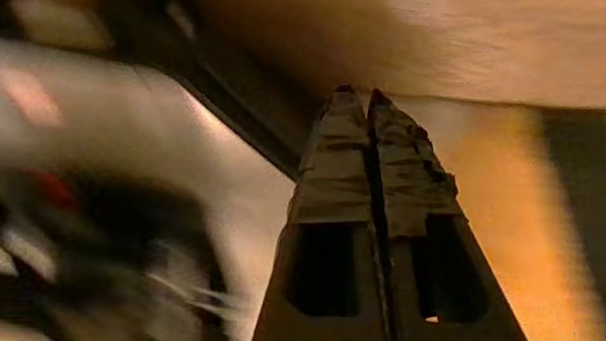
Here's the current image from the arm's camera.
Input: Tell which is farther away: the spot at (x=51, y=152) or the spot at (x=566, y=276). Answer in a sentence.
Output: The spot at (x=566, y=276) is the farther one.
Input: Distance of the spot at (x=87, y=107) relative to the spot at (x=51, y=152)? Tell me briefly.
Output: approx 56 mm
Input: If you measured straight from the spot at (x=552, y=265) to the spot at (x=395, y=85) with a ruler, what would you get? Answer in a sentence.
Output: They're about 275 mm apart.
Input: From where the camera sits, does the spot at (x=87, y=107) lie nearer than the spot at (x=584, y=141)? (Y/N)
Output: Y
